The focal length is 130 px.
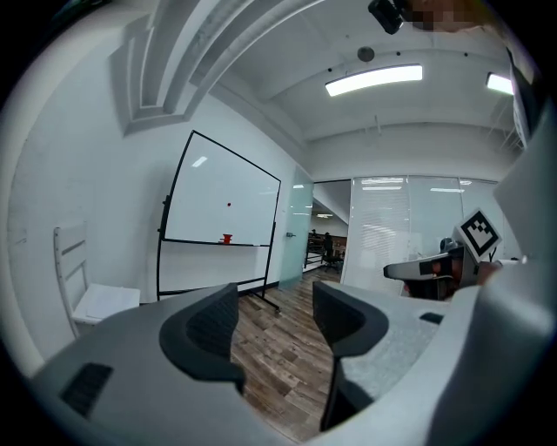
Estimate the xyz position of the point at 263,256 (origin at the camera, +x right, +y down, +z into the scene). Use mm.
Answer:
(-229, 578, 2035)

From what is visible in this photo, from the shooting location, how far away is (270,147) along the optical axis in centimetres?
201.8

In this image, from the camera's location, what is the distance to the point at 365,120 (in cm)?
202.8

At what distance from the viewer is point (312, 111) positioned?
2212mm

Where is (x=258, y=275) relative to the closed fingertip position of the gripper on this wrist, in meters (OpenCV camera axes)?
(-0.305, 0.828, 1.868)

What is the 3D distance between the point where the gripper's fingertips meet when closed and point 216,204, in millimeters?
1147

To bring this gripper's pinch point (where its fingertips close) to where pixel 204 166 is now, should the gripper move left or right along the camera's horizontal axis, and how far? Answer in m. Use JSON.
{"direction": "left", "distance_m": 0.625}

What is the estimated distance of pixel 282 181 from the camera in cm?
229.4

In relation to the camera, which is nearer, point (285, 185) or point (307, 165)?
point (285, 185)

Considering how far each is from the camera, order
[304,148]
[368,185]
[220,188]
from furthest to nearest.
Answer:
[304,148], [368,185], [220,188]

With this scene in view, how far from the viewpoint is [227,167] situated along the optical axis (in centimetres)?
114.9

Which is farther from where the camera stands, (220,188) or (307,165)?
(307,165)

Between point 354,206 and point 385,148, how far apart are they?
4.845 ft

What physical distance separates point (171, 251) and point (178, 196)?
23.51 inches

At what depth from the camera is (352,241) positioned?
7.792 ft

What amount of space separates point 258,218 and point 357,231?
1983mm

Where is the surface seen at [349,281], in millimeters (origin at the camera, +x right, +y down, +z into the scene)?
(1405, 1209, 2251)

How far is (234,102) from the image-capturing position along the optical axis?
61.78 inches

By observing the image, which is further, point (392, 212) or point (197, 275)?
point (392, 212)

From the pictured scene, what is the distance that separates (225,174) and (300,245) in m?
2.090

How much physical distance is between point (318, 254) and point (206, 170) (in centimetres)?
437.3

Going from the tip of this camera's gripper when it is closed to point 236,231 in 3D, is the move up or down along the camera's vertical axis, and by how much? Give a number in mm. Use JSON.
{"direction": "down", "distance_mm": 58}

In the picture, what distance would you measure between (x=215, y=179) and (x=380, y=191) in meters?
2.795

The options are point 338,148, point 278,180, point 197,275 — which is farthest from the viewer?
point 338,148

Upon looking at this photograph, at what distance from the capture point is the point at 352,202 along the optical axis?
2.486 metres

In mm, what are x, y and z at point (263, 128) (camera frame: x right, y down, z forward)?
(-259, -1655, 2082)

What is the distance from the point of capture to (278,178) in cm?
222.2
